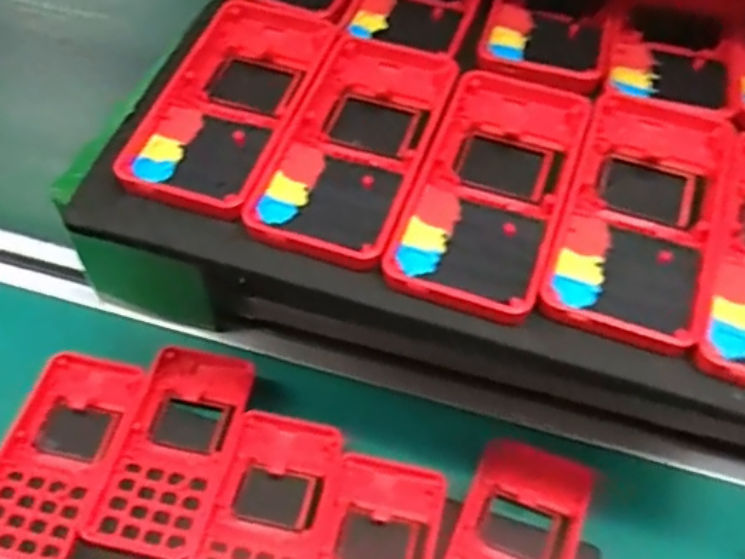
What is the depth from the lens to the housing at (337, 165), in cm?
37.1
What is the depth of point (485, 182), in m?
0.351
